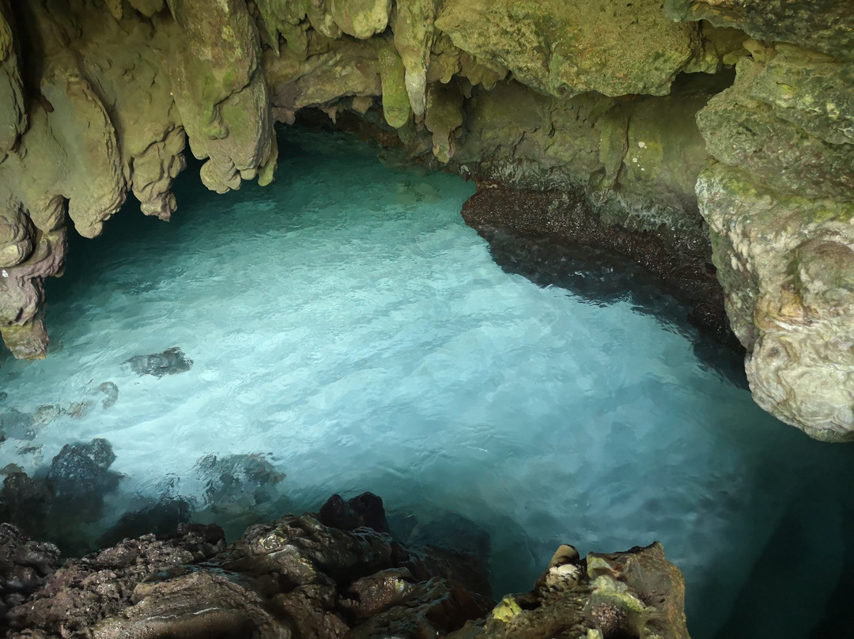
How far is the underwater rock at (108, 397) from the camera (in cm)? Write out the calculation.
Endpoints: (103, 381), (111, 405)
Actual size ~ 29.4 cm
Apparent size = sqrt((111 - 103)**2 + (405 - 381)**2) = 25 px
Focal length ~ 590 px
Depth = focal length * actual size / apparent size = 590 * 29.4 / 25 = 693.8 cm
